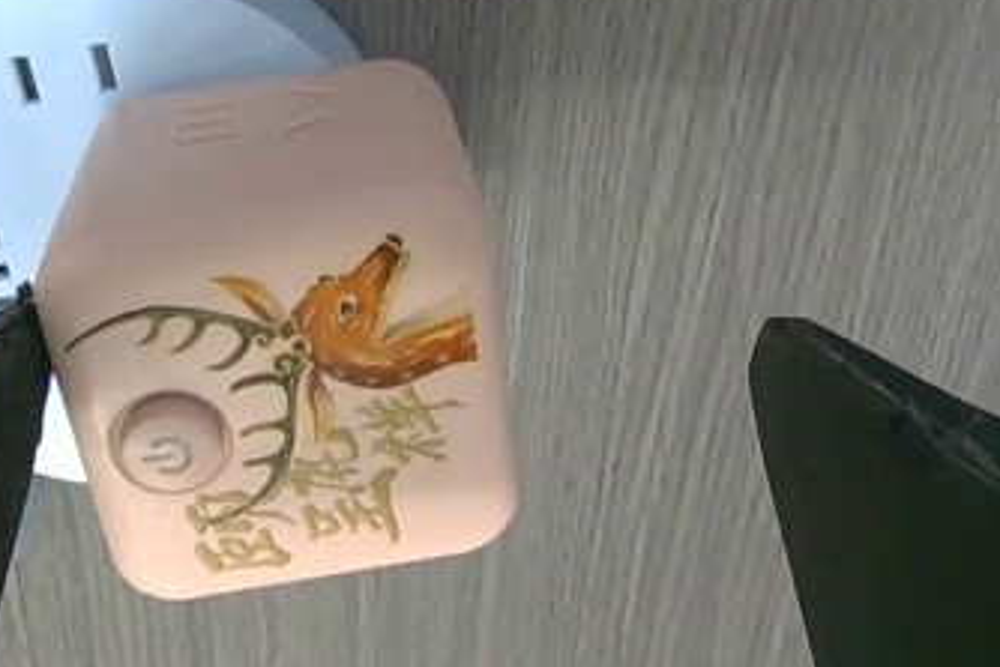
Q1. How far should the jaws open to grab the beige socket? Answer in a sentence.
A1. I'd say 5.4 cm.

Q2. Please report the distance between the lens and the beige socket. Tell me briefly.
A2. Somewhere near 14.3 cm.

